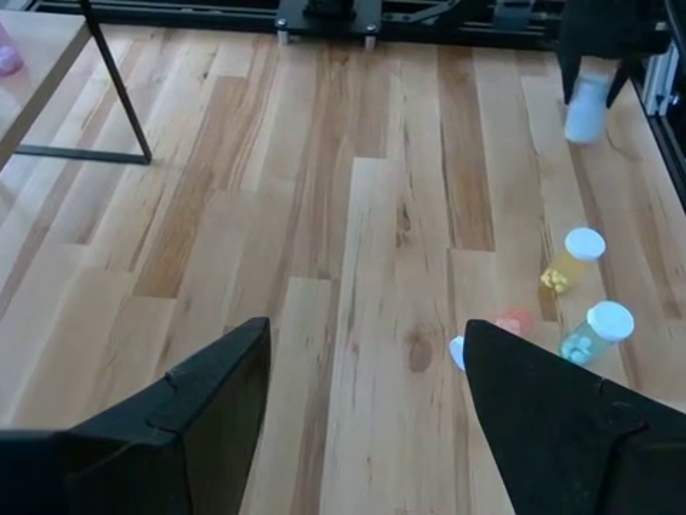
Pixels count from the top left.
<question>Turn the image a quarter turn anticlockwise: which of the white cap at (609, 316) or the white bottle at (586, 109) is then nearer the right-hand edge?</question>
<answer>the white cap</answer>
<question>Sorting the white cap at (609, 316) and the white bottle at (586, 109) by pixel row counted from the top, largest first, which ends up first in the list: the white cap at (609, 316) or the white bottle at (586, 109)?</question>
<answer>the white cap</answer>
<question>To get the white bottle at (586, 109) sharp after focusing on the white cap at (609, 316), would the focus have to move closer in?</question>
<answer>no</answer>
